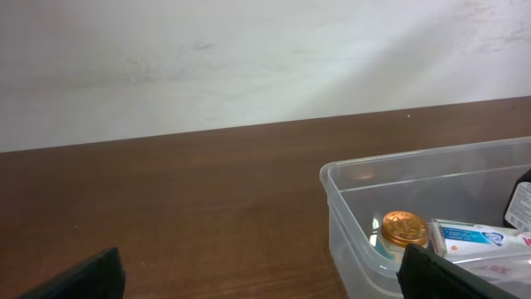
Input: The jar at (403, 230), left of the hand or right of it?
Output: Right.
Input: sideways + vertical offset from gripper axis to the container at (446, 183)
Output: 0.199 meters right, then 0.088 meters down.
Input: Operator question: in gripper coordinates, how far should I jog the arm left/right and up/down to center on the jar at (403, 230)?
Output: 0.127 meters right, then 0.101 meters down.
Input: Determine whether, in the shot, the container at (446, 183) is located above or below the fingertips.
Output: Above.
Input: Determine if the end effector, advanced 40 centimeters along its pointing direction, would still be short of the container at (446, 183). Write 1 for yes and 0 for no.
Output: 0
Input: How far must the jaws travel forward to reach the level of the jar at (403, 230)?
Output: ~0.134 meters.
